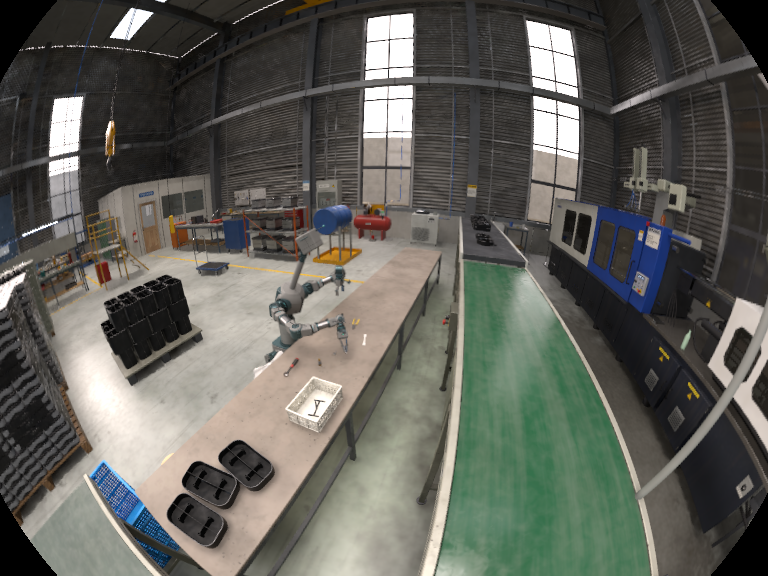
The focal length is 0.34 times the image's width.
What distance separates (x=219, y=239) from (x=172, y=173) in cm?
882.6

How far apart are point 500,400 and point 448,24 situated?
10.296 meters

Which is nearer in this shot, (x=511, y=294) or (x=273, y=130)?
(x=511, y=294)

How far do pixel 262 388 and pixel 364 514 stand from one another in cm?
106.2

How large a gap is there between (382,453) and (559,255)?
18.312ft

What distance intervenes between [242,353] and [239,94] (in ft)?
38.107

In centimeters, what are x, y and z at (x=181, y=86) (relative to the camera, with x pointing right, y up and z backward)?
(-1135.2, 1129.6, -838.1)

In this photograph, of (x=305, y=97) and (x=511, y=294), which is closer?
(x=511, y=294)

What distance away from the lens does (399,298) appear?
110.18 inches

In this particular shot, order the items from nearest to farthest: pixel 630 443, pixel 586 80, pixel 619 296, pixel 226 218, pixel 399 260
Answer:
pixel 630 443, pixel 619 296, pixel 399 260, pixel 586 80, pixel 226 218

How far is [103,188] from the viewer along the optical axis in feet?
21.802

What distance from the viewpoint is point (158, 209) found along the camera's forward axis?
7.314 m

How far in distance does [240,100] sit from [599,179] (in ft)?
46.172

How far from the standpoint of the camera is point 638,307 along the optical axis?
2.081m

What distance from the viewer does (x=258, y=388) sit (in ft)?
4.836

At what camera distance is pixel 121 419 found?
1.411 meters

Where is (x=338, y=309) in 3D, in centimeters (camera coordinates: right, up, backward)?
(-44.4, -21.0, -253.0)

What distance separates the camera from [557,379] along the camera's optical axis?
0.924 metres

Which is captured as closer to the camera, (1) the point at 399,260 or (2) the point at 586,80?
(1) the point at 399,260

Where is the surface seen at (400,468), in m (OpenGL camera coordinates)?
(0.119, -1.300, -1.580)

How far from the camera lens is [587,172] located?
605.9 cm

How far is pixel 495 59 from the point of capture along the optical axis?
217.29 inches

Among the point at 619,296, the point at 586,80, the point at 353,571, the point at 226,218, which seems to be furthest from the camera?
the point at 226,218
